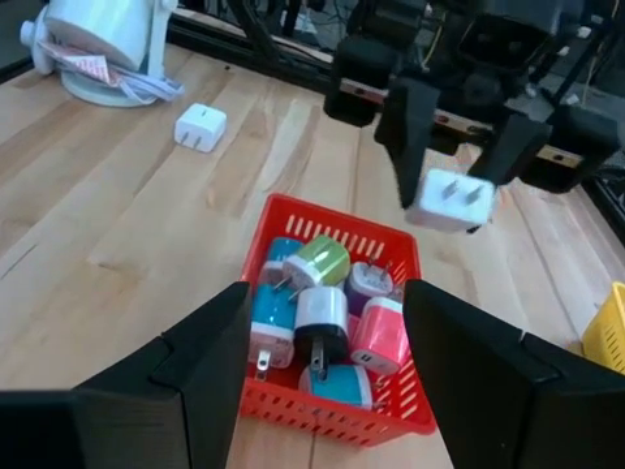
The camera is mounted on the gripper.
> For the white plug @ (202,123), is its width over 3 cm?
yes
